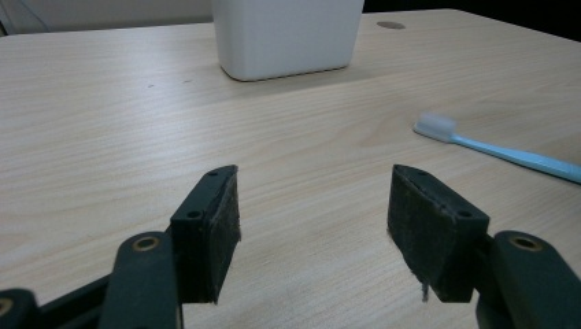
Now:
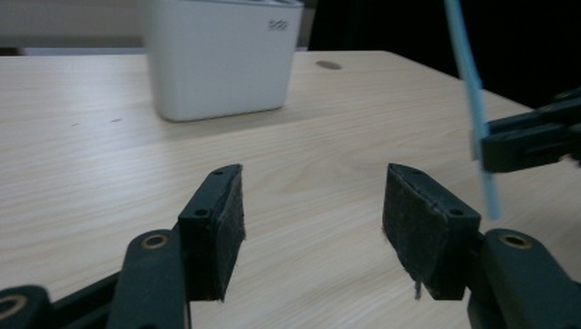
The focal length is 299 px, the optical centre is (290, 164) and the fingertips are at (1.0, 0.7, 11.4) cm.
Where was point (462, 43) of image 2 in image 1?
out of view
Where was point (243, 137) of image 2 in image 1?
[312, 95]
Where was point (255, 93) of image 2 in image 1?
[322, 51]
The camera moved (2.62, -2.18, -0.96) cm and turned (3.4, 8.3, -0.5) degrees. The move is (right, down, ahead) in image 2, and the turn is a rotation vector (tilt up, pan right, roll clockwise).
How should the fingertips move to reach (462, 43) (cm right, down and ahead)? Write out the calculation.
Same point in image 1: out of view, so can't triangulate
Depth by eye ≈ 16.6 cm
Right of the camera ≈ 9.7 cm
Down from the camera ≈ -6.8 cm
From the fingertips = (right, down, depth) − fingertips = (9.7, -6.8, 16.6) − (1.0, 0.7, 11.4) = (8.7, -7.5, 5.2) cm
Between the fingers? no
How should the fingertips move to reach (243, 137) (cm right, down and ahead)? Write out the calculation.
Same point in image 1: (312, 95)
Lens distortion: small
Corrected for the turn = (312, 95) rotated by (-3.4, -8.3, 0.5) degrees = (269, 114)
Disparity in x = 269 − 243 = 26 px
Pixels from centre = 269 − 290 = -21 px
Depth = (focal length × move right − pixels from centre × move ahead) / disparity = (299 × 2.62 − (-21) × (-0.96)) / 26 = (783.38 − 20.16) / 26 = 763.22 / 26 = 29.4 cm
Right of the camera = (x − centre x) × depth / focal length = (243 − 290) × 29.4 / 299 = -4.6 cm
Down from the camera = (y − centre y) × depth / focal length = (137 − 164) × 29.4 / 299 = -2.7 cm
From the fingertips = (right, down, depth) − fingertips = (-4.6, -2.7, 29.4) − (1.0, 0.7, 11.4) = (-5.6, -3.4, 18.0) cm
Between the fingers? no
